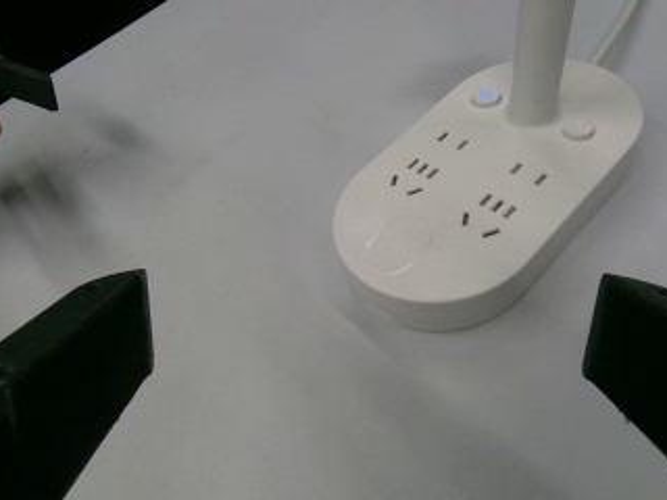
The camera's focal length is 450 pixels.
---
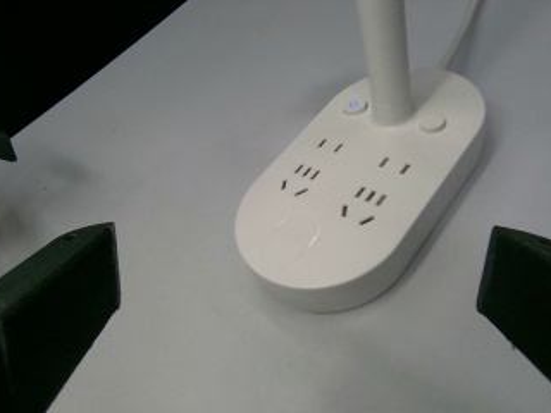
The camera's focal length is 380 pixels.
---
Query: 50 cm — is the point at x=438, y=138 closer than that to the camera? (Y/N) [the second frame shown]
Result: Y
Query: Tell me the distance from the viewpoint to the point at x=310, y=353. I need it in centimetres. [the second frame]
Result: ~19.0 cm
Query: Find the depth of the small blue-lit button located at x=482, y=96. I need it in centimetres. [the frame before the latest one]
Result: ~25.1 cm
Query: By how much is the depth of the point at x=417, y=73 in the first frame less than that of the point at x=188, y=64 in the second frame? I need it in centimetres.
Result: 12.6 cm
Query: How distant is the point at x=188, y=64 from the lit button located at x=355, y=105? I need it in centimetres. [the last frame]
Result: ~28.6 cm
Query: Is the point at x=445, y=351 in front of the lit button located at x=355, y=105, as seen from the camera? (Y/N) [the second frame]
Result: Y
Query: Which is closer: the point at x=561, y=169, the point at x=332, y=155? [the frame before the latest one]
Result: The point at x=561, y=169
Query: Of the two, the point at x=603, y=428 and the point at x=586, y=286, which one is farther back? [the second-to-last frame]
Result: The point at x=586, y=286
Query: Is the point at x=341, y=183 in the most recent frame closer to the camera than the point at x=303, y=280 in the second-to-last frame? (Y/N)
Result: Y
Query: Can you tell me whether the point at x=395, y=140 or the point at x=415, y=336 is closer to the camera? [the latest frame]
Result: The point at x=415, y=336
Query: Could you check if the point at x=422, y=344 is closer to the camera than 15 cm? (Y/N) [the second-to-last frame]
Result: N
